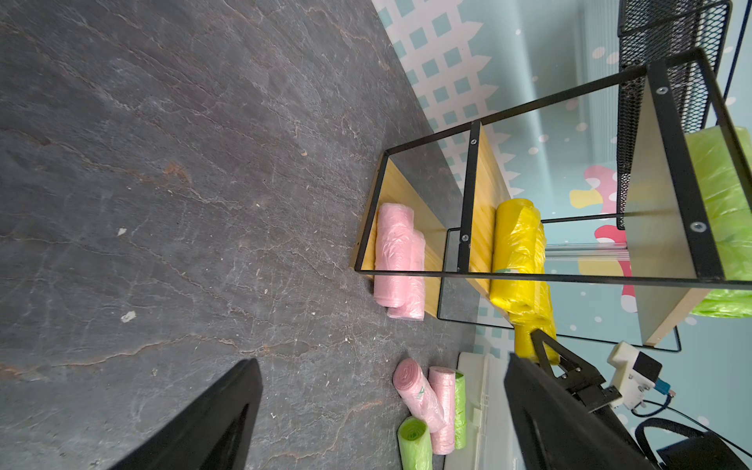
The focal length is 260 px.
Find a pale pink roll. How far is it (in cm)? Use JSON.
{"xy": [411, 384], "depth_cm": 42.7}
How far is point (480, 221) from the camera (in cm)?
31.6
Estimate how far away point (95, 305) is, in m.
0.18
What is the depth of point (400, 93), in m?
0.54
